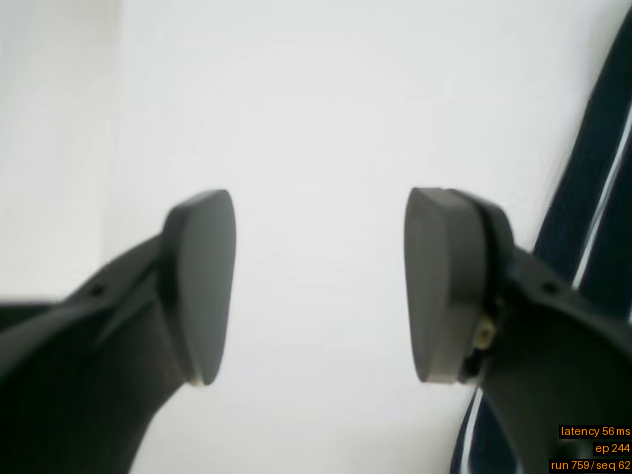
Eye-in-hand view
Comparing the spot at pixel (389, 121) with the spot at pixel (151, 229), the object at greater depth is the spot at pixel (151, 229).
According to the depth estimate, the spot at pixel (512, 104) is 23 cm from the camera.
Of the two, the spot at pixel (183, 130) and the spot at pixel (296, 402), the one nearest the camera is the spot at pixel (296, 402).
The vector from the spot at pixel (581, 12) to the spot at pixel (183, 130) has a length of 24 cm.
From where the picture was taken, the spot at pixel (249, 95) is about 29 cm away.
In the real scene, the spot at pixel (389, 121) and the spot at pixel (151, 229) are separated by 17 cm, point to point.
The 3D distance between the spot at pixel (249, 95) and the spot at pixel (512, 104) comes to 16 cm.
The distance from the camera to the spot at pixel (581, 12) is 22 cm.
